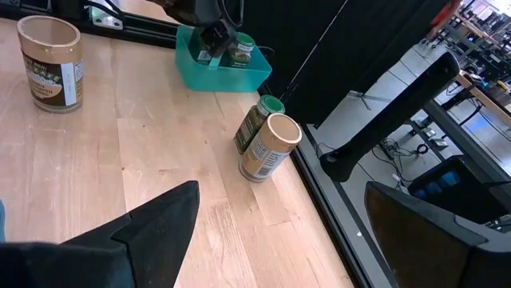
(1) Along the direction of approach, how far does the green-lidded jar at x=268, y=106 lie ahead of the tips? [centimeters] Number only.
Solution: 30.6
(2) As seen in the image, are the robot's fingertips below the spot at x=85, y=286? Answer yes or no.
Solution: No
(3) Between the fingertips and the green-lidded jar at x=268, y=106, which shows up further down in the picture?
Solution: The fingertips
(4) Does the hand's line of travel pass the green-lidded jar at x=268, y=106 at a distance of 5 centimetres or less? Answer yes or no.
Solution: Yes
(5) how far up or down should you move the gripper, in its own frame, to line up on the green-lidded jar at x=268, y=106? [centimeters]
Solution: down: 3.1
